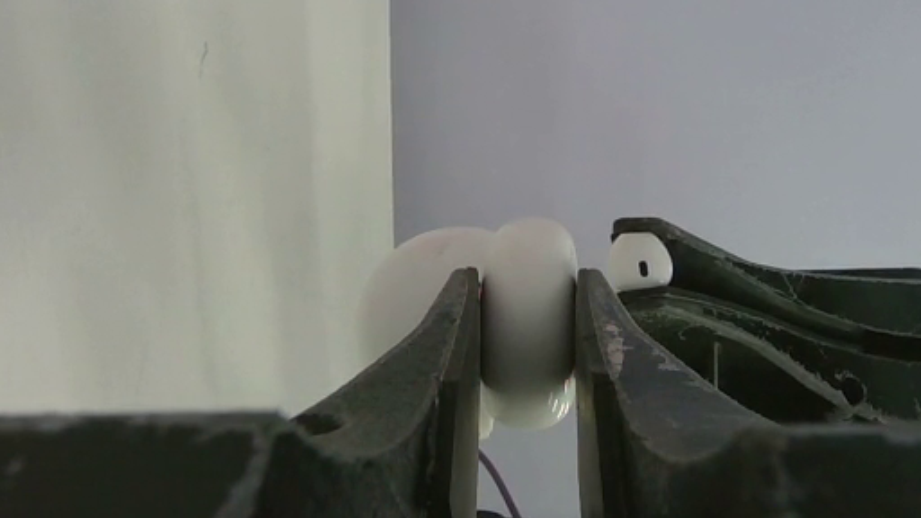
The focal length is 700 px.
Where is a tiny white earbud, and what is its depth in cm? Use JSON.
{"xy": [639, 254], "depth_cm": 17.0}
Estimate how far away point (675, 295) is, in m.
0.169
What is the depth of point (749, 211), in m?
0.768
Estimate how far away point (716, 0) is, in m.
0.709
